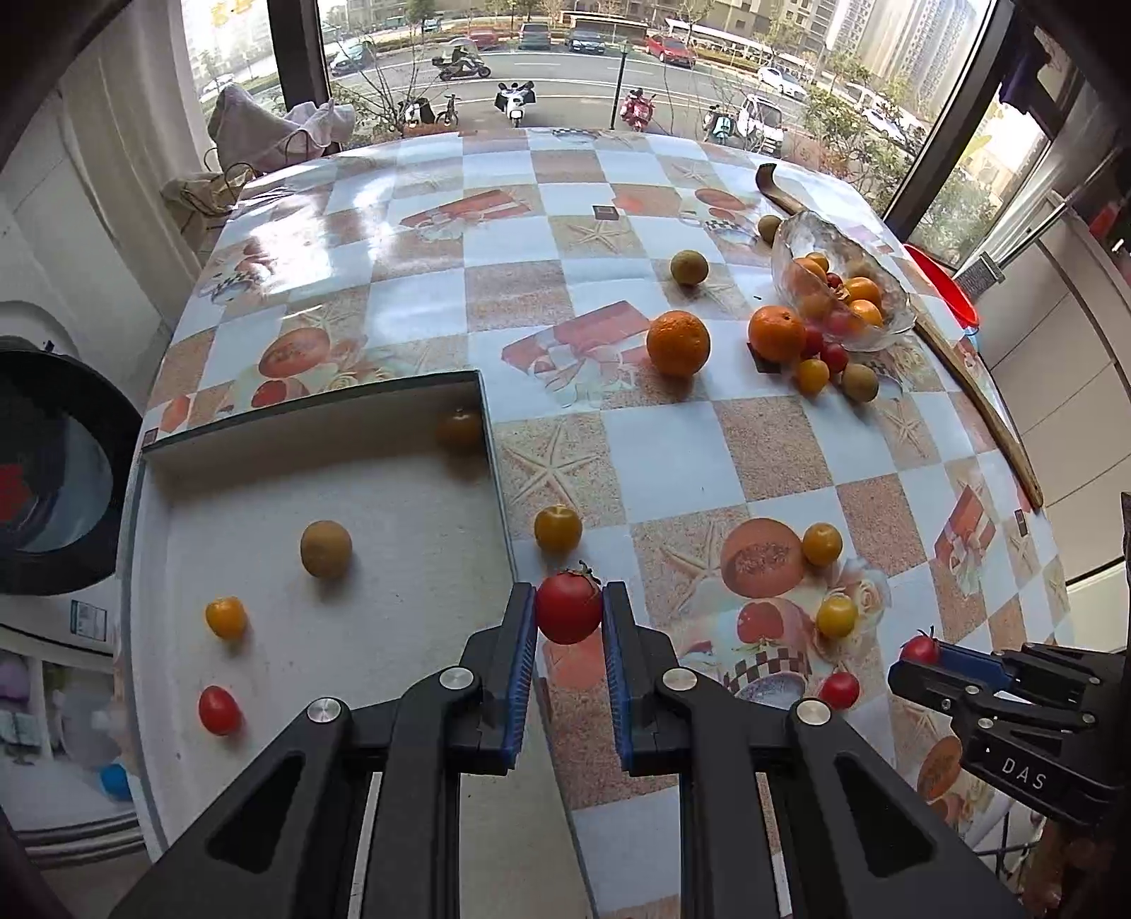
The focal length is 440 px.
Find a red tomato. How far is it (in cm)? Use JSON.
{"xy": [567, 606], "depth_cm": 11.4}
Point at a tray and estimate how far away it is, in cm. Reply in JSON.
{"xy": [401, 519], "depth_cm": 19.2}
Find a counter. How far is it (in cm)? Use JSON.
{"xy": [707, 460], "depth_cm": 22.2}
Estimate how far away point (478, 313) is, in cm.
24.9
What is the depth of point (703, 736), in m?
0.06
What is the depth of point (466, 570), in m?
0.19
